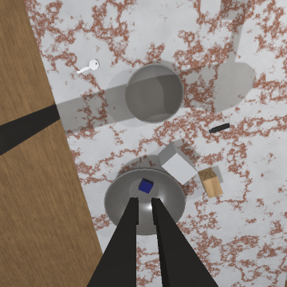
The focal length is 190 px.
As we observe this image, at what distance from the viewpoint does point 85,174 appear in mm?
458

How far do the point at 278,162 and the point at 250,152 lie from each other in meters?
0.07

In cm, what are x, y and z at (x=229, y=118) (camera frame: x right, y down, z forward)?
(18.3, -5.4, 42.0)

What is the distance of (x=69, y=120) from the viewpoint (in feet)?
1.34

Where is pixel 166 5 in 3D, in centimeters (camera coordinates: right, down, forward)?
(4.1, -24.7, 34.1)

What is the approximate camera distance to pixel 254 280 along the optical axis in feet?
1.99

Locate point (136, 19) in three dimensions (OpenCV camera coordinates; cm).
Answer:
(-1.4, -22.8, 34.7)

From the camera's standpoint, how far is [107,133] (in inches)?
16.63

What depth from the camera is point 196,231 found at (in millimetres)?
532

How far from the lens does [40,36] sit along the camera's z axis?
0.35m

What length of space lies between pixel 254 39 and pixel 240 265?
607 mm

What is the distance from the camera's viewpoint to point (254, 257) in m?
0.57

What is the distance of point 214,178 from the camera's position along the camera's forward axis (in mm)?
422

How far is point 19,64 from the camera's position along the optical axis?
3.237 ft

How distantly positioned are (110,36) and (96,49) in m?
0.04
